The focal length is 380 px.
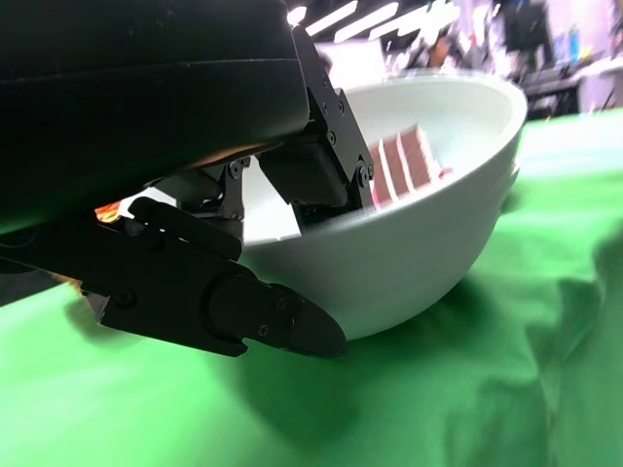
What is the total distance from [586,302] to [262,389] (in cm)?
16.7

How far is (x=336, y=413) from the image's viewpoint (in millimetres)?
150

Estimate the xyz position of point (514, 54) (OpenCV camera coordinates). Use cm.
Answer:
(157.4, -144.3, 303.6)

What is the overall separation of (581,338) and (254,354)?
0.525 ft

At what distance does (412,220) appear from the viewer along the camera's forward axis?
146 mm

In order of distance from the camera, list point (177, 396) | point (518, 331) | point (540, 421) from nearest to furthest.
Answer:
point (540, 421), point (518, 331), point (177, 396)

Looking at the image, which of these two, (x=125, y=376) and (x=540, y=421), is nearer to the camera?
(x=540, y=421)

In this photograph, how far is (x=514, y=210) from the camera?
0.998 feet

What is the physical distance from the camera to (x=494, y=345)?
161 millimetres

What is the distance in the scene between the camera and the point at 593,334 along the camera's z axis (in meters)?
0.175

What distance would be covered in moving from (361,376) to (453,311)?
0.060 m

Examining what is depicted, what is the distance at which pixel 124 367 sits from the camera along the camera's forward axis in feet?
0.778

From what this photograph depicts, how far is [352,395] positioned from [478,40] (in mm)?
3189

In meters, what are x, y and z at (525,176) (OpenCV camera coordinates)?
(0.212, -0.059, 0.389)

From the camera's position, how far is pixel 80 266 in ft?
0.284

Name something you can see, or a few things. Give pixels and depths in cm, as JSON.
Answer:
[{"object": "outer wall", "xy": [428, 234], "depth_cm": 15.4}]

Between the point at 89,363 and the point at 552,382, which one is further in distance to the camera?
the point at 89,363

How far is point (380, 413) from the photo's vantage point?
14.3 centimetres
